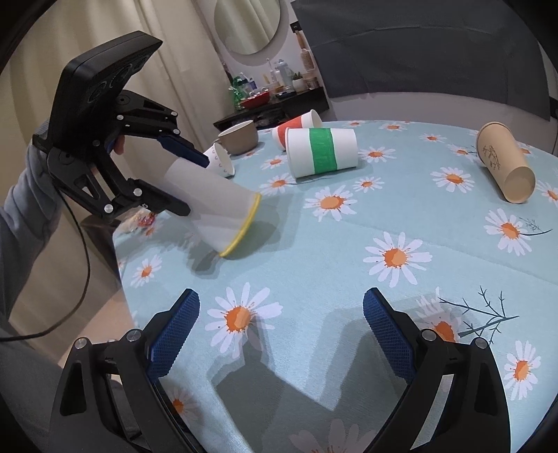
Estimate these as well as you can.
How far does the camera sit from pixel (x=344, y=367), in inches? The estimated depth of pixel (x=344, y=367) from the camera is 4.1 inches.
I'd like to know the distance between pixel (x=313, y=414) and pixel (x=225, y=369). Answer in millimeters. Going straight from pixel (x=313, y=414) to pixel (x=225, y=369) covers 70 millimeters.
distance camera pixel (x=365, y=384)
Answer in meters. The camera sees pixel (x=365, y=384) at a depth of 0.092 meters.
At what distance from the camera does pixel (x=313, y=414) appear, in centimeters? Looking through the camera, pixel (x=313, y=414) is about 8.8 centimeters away.
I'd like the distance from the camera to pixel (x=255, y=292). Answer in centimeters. Relative to the camera, pixel (x=255, y=292) sits at a depth of 17.5 centimeters.
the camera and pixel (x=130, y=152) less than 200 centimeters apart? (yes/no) Yes
